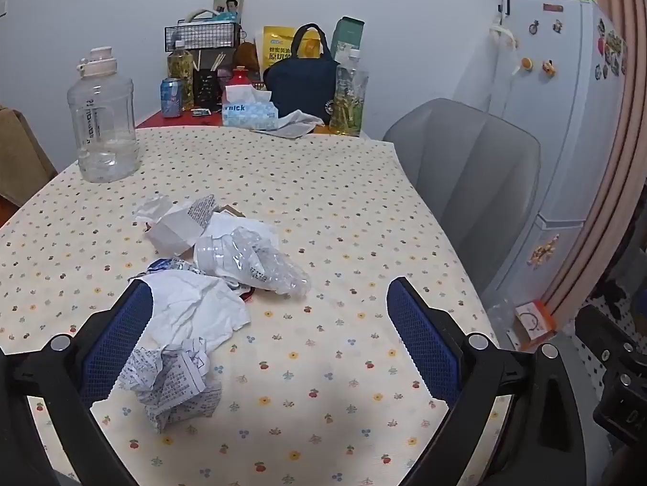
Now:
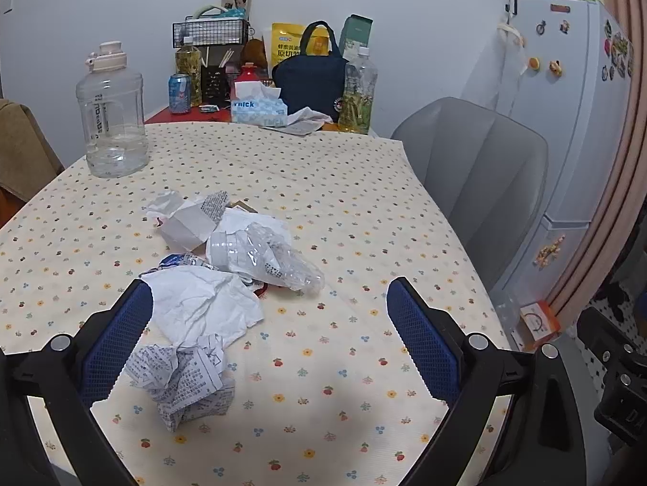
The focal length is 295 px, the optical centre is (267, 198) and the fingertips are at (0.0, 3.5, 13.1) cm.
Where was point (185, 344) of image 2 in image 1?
[170, 347]
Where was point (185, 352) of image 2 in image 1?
[170, 355]
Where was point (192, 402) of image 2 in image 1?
[177, 404]
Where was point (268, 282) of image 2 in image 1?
[254, 286]
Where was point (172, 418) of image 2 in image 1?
[158, 419]
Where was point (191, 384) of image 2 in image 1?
[175, 386]
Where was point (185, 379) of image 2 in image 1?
[169, 381]
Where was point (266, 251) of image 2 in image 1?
[251, 255]
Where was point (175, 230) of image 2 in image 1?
[163, 234]
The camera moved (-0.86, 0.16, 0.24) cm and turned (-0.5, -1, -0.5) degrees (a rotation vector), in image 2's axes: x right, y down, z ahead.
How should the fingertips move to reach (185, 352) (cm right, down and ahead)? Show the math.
Same point in image 1: (170, 355)
Lens distortion: too large to triangulate
Estimated depth: about 16.0 cm
Right of the camera: about -5.1 cm
Down from the camera: about 9.5 cm
Offset = (right, down, depth) - fingertips = (-5.1, 9.5, 16.0) - (0.0, 3.5, 13.1) = (-5.1, 6.0, 2.9) cm
If I closed now, would that point be between the fingertips? no
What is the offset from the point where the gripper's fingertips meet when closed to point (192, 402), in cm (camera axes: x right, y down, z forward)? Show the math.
Same point in image 1: (177, 404)
Lens distortion: too large to triangulate
Estimated depth: about 13.9 cm
Right of the camera: about -4.4 cm
Down from the camera: about 12.0 cm
Offset = (right, down, depth) - fingertips = (-4.4, 12.0, 13.9) - (0.0, 3.5, 13.1) = (-4.4, 8.5, 0.8) cm
If I closed now, would that point be between the fingertips? no
